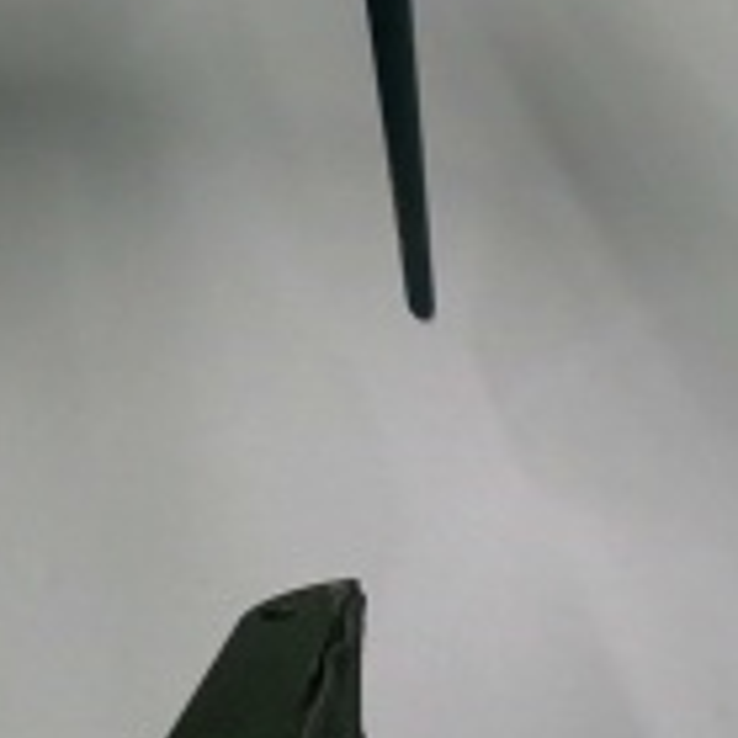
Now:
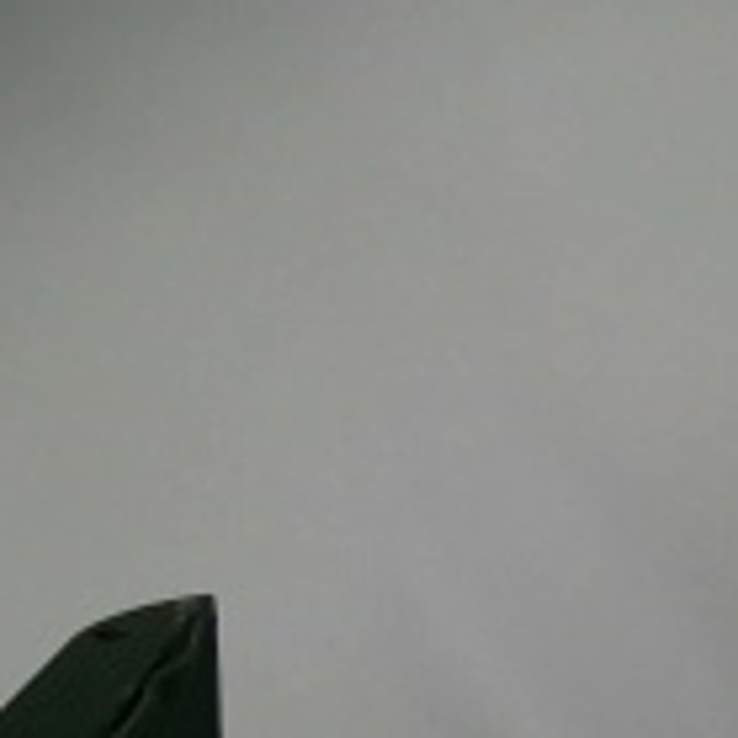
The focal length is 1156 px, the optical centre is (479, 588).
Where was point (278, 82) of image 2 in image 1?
[676, 216]
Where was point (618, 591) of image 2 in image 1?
out of view
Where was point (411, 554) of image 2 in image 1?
out of view
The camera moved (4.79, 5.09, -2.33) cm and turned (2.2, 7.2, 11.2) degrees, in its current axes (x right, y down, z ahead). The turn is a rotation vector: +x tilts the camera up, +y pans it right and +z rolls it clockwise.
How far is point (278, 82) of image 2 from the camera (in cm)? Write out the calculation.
In image 1: (676, 216)
Lens distortion: small
With the camera's turn undone = (676, 216) rotated by (-2.2, -7.2, -11.2) degrees = (459, 251)
Disparity in x = 459 − 278 = 181 px
Pixels from centre = 459 − 479 = -20 px
Depth = (focal length × move right − pixels from centre × move ahead) ÷ disparity = (1156 × 4.79 − (-20) × (-2.33)) ÷ 181 = (5537.24 − 46.6) ÷ 181 = 5490.64 ÷ 181 = 30.3 cm
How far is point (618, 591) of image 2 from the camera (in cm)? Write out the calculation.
In image 1: out of view, so can't triangulate
Depth ≈ 19.1 cm
